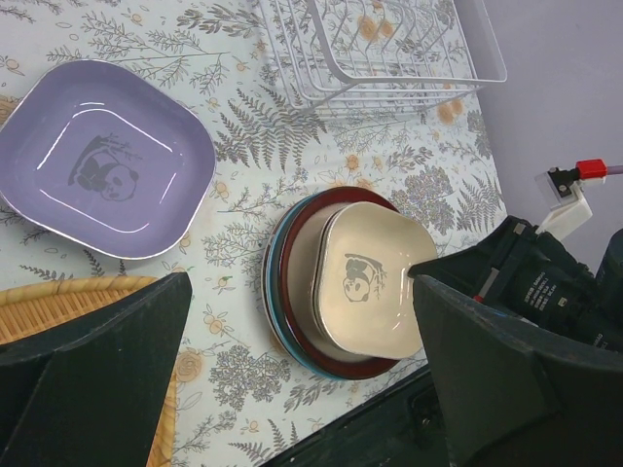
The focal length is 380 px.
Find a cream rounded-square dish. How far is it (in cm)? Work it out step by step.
Location: (371, 247)
Opposite edges: (361, 353), (385, 208)
Size in the image = sqrt((385 - 361)^2 + (353 - 208)^2) = 147 px
Physical size ≈ 14.7 cm
Depth = focal length * physical size / size in the image = 380 * 14.7 / 147 = 38.0 cm
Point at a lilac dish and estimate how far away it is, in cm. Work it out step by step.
Location: (107, 162)
Opposite edges: (66, 235), (143, 81)
Size in the image = sqrt((143 - 66)^2 + (235 - 81)^2) = 172 px
Physical size ≈ 14.2 cm
Depth = focal length * physical size / size in the image = 380 * 14.2 / 172 = 31.4 cm
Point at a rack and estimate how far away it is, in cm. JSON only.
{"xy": [403, 55], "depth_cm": 57.4}
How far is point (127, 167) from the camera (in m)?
0.333
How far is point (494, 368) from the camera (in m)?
0.087
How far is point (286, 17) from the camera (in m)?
0.458
